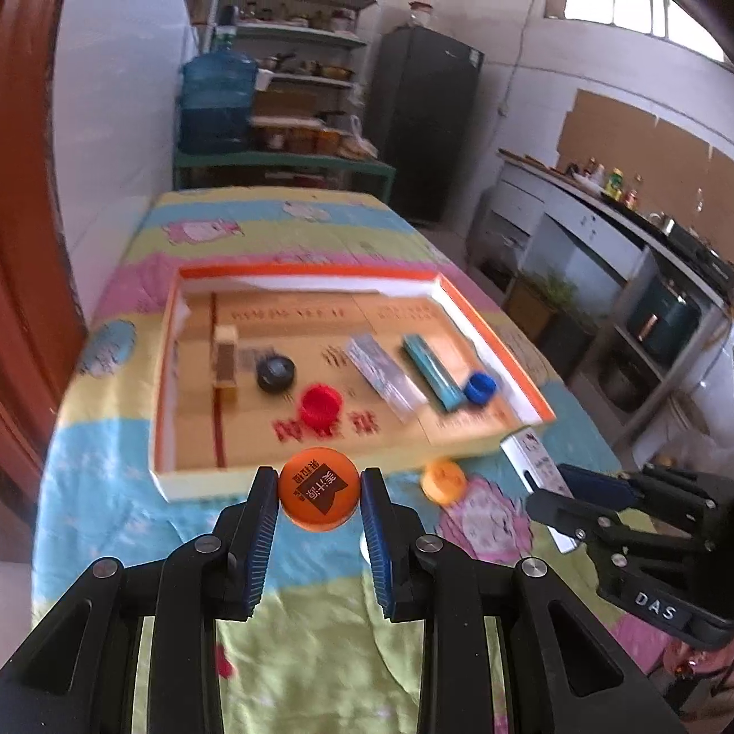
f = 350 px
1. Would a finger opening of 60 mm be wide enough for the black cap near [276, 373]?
Yes.
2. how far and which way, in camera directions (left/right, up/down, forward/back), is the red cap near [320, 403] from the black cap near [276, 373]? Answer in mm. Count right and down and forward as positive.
[32, 22, -3]
